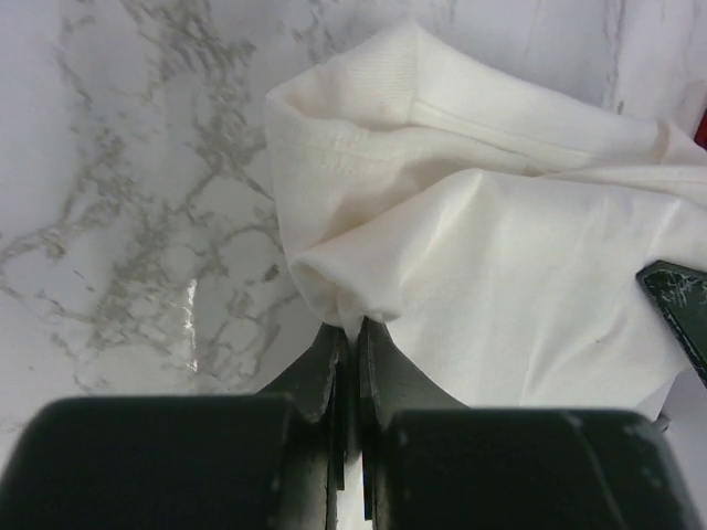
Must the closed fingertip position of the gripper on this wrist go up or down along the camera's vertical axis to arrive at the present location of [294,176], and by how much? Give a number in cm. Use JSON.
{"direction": "up", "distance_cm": 5.0}

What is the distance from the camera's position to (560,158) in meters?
0.201

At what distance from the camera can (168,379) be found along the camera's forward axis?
168mm

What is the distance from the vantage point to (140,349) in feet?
0.517

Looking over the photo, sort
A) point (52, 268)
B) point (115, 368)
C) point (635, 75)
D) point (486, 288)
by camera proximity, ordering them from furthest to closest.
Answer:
1. point (635, 75)
2. point (486, 288)
3. point (115, 368)
4. point (52, 268)

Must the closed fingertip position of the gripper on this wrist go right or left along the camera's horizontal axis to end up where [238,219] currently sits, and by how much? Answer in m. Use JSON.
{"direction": "left", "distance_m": 0.044}

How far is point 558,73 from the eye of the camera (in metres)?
0.238

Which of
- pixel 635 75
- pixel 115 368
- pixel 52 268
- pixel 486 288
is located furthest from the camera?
pixel 635 75

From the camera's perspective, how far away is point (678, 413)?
0.683m

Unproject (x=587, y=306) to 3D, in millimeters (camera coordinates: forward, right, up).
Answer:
(202, 107, -19)

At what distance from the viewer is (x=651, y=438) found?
3.2cm

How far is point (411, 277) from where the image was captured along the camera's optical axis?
163mm

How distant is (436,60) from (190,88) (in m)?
0.089

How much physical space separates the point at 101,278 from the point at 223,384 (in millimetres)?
68

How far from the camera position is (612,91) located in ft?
0.900

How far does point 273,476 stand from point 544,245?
0.584ft

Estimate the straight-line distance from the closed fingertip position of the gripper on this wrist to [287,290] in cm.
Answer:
4.7

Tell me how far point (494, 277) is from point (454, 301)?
0.022 meters

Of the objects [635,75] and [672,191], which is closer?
[672,191]

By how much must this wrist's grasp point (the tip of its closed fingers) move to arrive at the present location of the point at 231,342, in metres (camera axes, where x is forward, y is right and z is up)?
(0.029, -0.051, -0.013)

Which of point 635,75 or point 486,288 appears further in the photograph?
point 635,75

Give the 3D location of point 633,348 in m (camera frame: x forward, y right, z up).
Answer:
(0.215, 0.138, -0.041)

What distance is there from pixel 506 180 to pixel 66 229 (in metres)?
0.159

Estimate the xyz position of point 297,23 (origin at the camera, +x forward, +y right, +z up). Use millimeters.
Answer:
(149, -22, 85)

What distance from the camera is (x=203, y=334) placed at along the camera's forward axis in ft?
0.557

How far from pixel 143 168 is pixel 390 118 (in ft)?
0.288
